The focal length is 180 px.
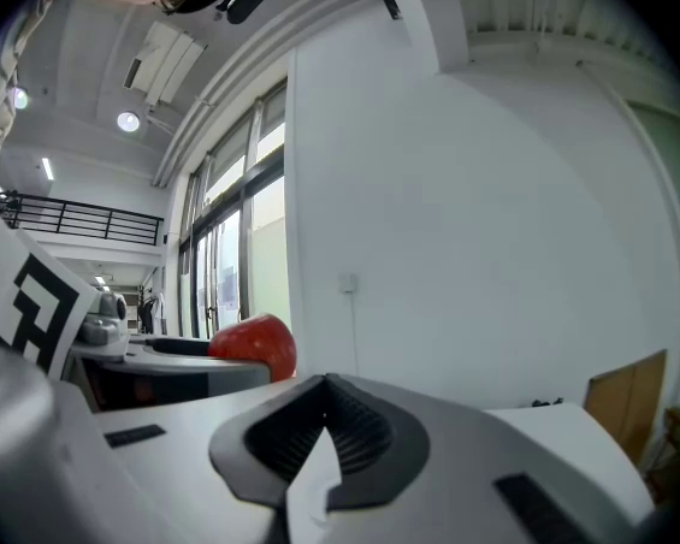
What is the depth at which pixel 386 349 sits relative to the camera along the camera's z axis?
731 millimetres

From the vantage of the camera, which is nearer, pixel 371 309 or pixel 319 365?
pixel 371 309

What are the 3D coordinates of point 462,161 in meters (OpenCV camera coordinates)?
(0.530, -0.475, 0.645)

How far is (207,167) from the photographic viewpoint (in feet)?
8.806

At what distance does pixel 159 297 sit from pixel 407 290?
3943mm

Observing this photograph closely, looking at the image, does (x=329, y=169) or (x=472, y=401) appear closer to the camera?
(x=472, y=401)

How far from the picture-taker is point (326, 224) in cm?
93.9

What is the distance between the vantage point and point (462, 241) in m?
0.635

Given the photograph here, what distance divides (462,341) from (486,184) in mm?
626

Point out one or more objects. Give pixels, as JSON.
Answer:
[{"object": "apple", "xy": [256, 344]}]

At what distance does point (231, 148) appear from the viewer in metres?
2.379

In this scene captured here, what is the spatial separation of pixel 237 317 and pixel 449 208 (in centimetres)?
201.1

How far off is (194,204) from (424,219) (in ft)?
12.944

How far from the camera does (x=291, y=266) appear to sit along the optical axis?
1.012 metres

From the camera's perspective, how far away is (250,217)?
71.14 inches

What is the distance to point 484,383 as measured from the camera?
1.721 feet

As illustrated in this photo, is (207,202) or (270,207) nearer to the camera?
(270,207)

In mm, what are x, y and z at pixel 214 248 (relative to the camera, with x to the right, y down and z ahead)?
(-1656, -329, 2106)
